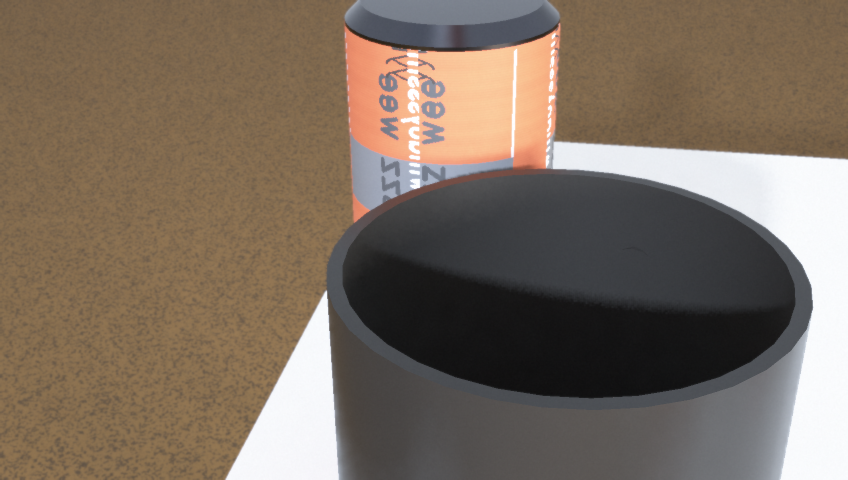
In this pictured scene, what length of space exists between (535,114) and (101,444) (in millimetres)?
643

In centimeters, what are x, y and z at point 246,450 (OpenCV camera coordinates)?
(-5.3, 6.3, 31.5)

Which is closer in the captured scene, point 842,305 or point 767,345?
point 767,345

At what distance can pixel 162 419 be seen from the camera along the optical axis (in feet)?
2.727

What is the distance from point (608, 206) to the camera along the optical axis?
0.785 ft

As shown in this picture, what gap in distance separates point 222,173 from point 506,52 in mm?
1043

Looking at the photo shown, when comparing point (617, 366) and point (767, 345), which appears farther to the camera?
point (617, 366)

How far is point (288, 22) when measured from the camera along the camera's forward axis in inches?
71.07

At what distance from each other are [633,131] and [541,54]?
1.134 m

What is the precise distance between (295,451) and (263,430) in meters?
0.015

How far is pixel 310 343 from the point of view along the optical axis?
1.200ft

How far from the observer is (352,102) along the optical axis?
0.260m

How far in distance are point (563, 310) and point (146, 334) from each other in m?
0.745

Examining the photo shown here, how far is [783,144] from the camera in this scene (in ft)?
4.292

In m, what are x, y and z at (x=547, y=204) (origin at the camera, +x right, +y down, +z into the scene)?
(0.028, -0.008, 0.242)

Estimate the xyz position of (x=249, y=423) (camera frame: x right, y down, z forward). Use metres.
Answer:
(-0.137, 0.144, 0.826)

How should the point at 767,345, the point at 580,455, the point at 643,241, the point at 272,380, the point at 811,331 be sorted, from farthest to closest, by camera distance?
the point at 272,380 → the point at 811,331 → the point at 643,241 → the point at 767,345 → the point at 580,455

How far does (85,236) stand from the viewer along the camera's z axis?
111.0 centimetres

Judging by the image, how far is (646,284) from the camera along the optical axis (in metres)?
0.243

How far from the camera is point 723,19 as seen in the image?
1.792 meters

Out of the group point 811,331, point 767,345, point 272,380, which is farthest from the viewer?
point 272,380

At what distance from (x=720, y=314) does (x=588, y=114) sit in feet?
3.942
